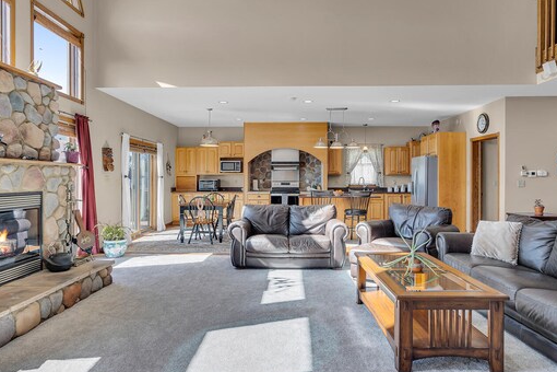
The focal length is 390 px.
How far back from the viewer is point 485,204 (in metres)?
7.80

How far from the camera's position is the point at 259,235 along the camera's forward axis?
5.37 m

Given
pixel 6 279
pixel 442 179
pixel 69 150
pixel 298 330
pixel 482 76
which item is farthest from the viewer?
pixel 442 179

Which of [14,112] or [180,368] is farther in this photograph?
[14,112]

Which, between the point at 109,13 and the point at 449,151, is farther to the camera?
the point at 449,151

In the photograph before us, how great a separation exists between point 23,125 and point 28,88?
0.41 meters

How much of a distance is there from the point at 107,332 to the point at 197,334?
72 cm

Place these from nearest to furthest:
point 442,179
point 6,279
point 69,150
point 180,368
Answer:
1. point 180,368
2. point 6,279
3. point 69,150
4. point 442,179

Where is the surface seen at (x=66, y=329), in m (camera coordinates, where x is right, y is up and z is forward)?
(-1.69, -1.15, 3.17)

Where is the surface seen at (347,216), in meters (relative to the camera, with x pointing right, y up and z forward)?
(1.39, -0.60, 7.79)

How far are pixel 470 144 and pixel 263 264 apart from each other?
511cm

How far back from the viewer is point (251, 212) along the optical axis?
5706 millimetres

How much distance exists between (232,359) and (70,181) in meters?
3.26

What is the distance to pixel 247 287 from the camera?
4.32 metres

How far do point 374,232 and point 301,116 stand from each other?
427cm

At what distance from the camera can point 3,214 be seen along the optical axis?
371 cm

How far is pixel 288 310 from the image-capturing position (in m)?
3.54

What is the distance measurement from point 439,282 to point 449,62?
4196mm

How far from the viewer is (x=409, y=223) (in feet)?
17.0

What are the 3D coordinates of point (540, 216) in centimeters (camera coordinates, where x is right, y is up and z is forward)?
(387, -45, 568)

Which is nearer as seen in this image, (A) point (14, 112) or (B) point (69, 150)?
(A) point (14, 112)

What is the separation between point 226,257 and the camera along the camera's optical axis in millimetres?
5964

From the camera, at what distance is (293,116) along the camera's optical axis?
8799 millimetres
